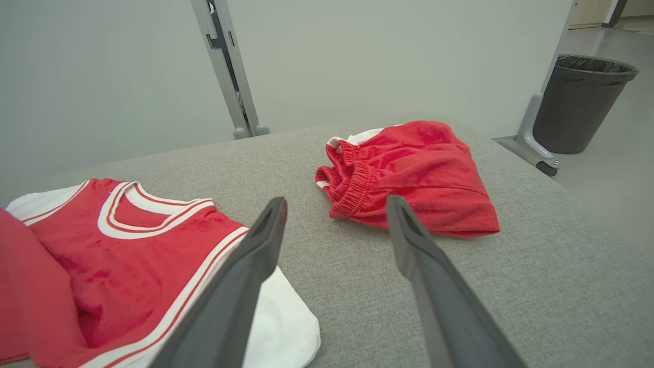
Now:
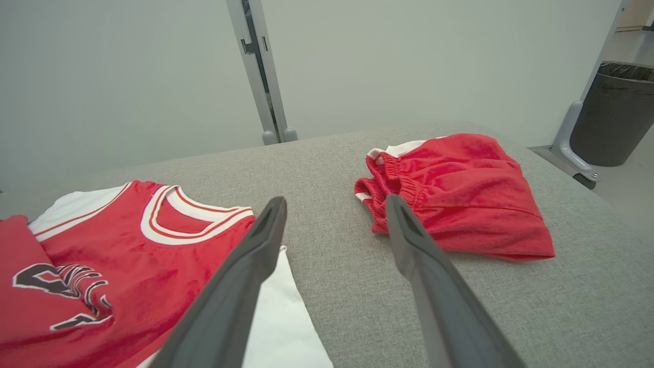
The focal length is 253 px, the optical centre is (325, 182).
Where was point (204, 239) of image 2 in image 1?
[162, 232]
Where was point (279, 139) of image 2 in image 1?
[250, 135]
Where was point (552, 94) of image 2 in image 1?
[514, 86]
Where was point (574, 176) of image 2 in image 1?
[537, 164]
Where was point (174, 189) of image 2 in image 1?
[134, 185]
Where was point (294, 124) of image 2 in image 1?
[266, 120]
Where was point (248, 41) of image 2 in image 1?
[214, 36]
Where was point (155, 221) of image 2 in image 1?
[113, 217]
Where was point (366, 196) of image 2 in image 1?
[325, 183]
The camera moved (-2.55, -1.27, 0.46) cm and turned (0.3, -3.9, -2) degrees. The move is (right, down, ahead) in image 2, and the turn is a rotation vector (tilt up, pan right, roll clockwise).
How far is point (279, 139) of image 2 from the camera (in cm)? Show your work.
Match in image 1: (250, 135)
Lens distortion: small
Without the rotation = (250, 135) rotated by (-0.3, 3.9, 2) degrees = (270, 135)
Shift in x = 270 − 279 = -9 px, too small to triangulate
Depth ≈ 85.3 cm
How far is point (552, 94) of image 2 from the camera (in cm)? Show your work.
Match in image 1: (514, 86)
Lens distortion: too large to triangulate
Depth ≈ 77.6 cm
